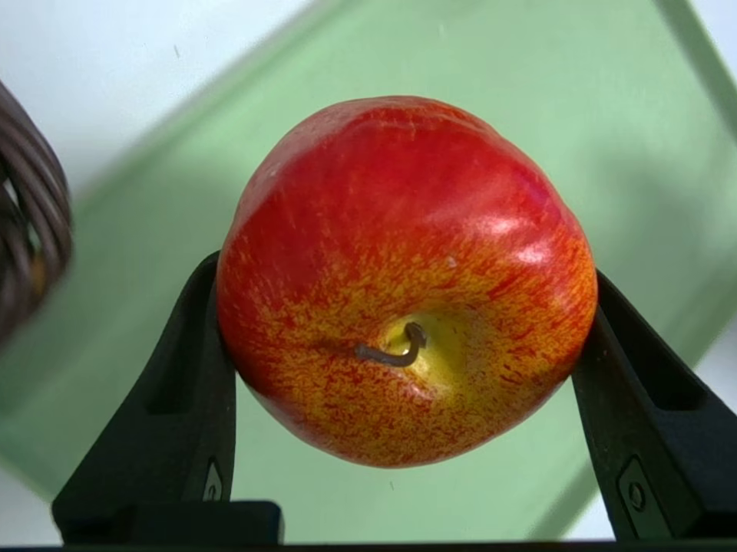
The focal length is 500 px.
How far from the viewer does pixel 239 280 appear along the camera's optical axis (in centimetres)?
8.4

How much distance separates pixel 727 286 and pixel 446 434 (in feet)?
0.935

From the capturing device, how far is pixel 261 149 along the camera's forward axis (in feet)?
0.690

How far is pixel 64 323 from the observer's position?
0.188 m

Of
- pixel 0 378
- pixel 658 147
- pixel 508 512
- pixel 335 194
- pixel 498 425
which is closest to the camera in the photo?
pixel 335 194

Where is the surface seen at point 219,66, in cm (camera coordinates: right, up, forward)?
(-6.2, 8.7, 20.5)

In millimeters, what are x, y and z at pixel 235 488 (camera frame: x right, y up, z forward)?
(-57, -91, 209)

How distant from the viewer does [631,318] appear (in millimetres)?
96

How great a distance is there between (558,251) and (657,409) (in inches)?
1.14

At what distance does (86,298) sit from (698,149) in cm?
32.8

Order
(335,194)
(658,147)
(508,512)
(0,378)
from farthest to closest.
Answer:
1. (658,147)
2. (508,512)
3. (0,378)
4. (335,194)

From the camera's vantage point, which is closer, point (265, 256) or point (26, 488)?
point (265, 256)

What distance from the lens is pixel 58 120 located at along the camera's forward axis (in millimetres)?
190

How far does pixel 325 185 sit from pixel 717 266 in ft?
1.007

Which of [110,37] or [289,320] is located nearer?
[289,320]

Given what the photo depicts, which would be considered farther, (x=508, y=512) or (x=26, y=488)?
(x=508, y=512)

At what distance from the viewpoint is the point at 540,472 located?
25.8 cm

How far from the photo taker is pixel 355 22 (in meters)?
0.222

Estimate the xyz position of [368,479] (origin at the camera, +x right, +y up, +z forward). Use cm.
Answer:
(0.0, -9.4, 22.8)

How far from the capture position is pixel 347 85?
0.221 metres

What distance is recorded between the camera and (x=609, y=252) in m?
0.269

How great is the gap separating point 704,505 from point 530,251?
41 millimetres
